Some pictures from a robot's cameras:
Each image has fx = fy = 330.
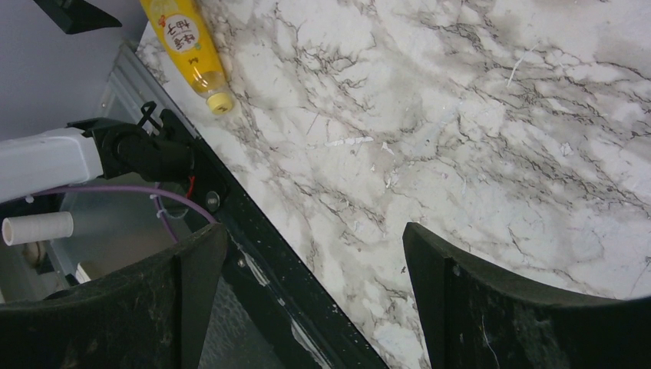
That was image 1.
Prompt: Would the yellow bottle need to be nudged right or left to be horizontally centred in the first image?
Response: right

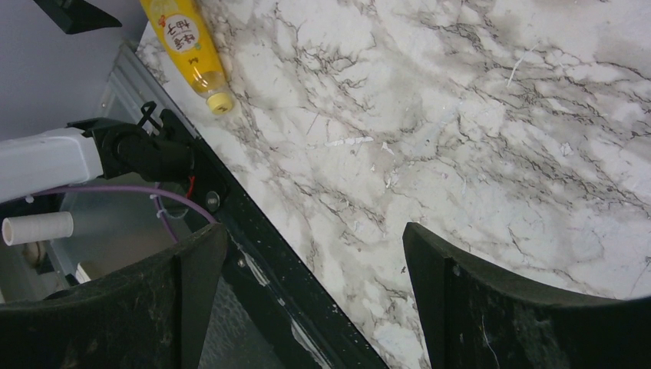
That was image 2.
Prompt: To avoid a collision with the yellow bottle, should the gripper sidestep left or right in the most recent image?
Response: right

